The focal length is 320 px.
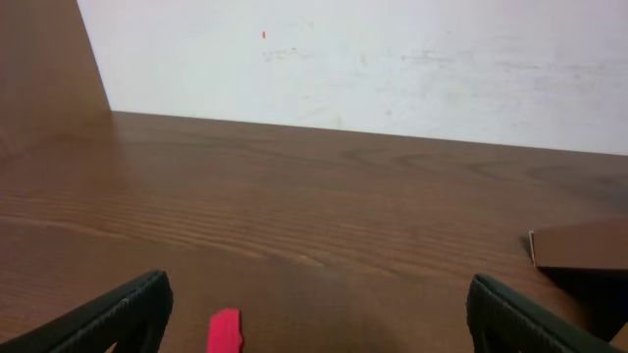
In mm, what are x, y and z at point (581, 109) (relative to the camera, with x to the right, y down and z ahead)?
(438, -112, 521)

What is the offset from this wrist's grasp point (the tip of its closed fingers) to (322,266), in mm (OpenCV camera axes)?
(7, 57, 230)

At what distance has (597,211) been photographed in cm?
41.6

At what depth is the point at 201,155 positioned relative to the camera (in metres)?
0.523

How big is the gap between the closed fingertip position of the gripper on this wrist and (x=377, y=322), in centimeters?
20.6

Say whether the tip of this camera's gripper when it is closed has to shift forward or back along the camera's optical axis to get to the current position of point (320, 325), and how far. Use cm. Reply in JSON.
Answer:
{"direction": "forward", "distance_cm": 17.4}

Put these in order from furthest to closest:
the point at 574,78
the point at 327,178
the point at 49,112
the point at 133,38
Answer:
the point at 133,38 → the point at 49,112 → the point at 574,78 → the point at 327,178

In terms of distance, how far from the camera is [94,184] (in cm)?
44.3

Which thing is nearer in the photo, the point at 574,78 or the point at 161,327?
the point at 161,327

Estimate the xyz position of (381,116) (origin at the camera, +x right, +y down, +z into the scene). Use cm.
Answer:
(11.8, -11.2, 58.7)

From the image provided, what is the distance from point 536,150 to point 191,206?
58.0 cm

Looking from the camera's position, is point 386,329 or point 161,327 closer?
point 161,327

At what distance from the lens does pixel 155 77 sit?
0.634 metres

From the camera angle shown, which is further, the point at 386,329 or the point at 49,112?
the point at 49,112

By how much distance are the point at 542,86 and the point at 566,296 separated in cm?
36.4

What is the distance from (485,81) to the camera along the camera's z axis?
0.527m

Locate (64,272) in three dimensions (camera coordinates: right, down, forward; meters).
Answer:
(-0.248, 0.093, 0.309)

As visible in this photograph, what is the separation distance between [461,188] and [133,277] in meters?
0.419

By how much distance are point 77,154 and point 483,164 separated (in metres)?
0.666

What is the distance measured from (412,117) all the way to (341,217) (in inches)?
11.13

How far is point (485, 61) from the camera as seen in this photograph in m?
0.512

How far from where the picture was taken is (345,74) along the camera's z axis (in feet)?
1.842

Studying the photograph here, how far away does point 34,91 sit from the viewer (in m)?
0.532

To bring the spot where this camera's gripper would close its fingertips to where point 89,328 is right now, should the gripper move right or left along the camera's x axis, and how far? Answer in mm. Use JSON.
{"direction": "left", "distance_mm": 45}

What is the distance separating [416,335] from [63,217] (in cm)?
41.5

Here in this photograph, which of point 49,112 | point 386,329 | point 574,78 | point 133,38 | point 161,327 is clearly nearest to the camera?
point 161,327

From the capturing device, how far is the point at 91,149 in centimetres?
53.3
